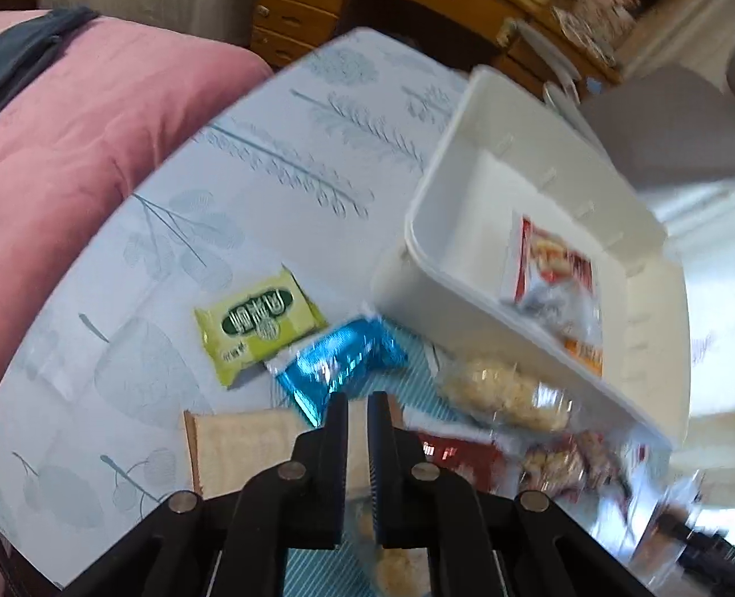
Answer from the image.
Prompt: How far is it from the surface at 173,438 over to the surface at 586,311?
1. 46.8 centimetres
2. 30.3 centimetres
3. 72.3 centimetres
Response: 2.

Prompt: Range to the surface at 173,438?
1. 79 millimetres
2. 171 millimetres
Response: 2.

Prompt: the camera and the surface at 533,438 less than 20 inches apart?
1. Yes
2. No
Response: 1.

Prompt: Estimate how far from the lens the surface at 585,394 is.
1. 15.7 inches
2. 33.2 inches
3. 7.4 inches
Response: 3.

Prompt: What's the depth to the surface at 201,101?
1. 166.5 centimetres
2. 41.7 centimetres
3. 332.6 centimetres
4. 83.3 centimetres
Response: 2.

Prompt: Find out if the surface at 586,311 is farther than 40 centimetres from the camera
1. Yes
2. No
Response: 2.

